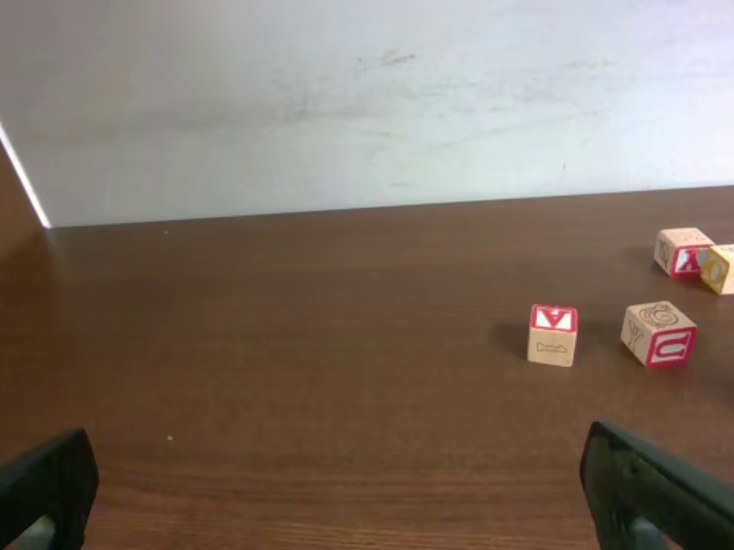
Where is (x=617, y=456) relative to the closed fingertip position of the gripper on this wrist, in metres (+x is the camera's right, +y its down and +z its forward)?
(0.048, -0.003, -0.009)

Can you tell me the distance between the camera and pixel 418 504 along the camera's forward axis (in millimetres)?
270

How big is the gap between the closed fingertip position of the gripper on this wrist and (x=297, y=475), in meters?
0.22

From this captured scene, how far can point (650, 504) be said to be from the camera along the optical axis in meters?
0.08

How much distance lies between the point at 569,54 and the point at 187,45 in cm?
41.7

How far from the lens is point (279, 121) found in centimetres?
58.7

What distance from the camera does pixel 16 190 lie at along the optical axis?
0.64 meters

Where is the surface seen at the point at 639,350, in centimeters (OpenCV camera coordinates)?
(18.5, 5.2, 34.6)

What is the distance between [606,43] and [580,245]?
0.700ft

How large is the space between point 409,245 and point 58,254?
0.44 m

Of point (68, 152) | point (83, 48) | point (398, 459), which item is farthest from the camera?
point (68, 152)

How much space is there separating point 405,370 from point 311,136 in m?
0.34

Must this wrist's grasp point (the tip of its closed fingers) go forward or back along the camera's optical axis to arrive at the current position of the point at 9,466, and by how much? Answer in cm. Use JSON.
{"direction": "back", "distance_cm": 2.4}

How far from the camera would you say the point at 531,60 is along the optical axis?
533 millimetres

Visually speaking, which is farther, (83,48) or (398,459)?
(83,48)

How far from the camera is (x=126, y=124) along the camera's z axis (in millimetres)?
602

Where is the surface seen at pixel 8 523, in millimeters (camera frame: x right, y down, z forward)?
(-51, 36, 67)

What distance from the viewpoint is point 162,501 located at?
0.28 metres

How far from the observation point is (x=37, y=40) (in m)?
0.56

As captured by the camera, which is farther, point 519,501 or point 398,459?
point 398,459

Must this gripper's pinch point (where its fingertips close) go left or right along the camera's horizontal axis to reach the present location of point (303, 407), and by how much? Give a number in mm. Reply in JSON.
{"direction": "left", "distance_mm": 38}

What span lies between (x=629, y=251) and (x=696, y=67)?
0.22m

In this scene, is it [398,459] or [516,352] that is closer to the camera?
[398,459]

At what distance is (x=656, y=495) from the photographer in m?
0.07

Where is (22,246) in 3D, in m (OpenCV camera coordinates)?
(-0.461, -0.038, 0.636)

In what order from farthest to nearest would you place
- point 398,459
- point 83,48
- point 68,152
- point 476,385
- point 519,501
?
point 68,152 → point 83,48 → point 476,385 → point 398,459 → point 519,501

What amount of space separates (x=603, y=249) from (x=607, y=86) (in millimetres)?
189
